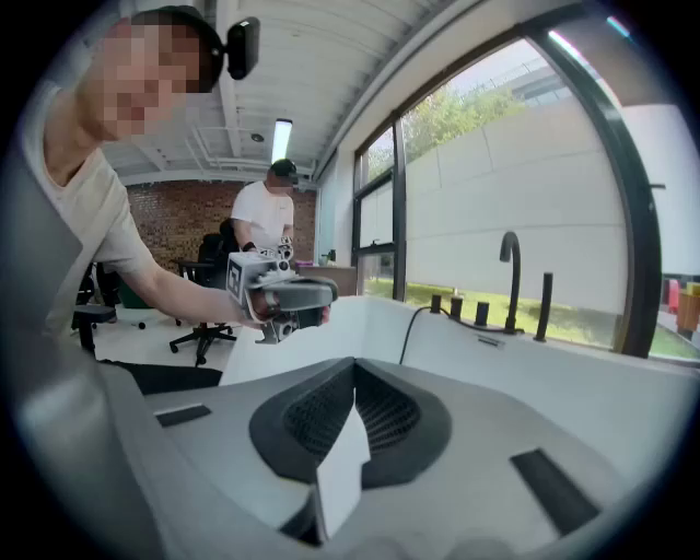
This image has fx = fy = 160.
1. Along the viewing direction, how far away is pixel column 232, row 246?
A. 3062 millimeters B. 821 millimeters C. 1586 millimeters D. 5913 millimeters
C
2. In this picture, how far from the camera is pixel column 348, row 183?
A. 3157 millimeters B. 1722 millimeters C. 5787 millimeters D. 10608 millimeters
A
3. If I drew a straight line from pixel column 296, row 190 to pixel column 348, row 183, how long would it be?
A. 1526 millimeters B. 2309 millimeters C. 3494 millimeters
B
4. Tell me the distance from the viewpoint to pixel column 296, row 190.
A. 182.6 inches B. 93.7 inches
A
